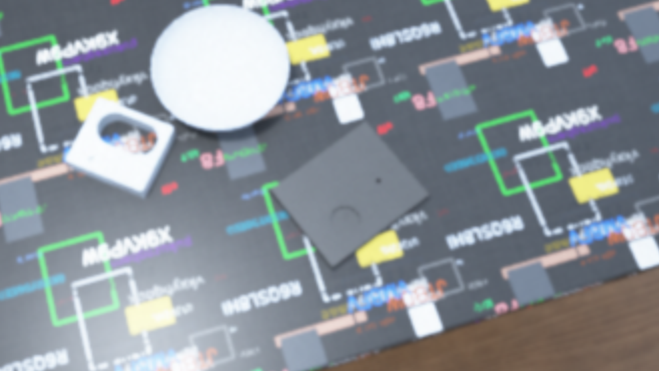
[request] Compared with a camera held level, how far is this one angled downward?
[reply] 70 degrees
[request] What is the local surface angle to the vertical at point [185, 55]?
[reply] 58 degrees
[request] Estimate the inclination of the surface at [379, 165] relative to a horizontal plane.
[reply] 0 degrees
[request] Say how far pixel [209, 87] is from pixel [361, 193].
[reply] 17.5 cm
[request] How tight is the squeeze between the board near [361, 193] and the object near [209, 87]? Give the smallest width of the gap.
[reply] 5.7 cm
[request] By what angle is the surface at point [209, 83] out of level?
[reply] 0 degrees
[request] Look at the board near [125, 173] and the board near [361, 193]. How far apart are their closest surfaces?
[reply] 10.1 cm
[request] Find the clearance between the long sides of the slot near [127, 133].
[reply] 3.3 cm
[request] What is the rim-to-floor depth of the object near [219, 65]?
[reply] 3.2 cm
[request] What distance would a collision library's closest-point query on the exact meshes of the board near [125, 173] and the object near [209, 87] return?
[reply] 1.0 cm
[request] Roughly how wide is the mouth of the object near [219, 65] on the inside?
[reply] 12.1 cm
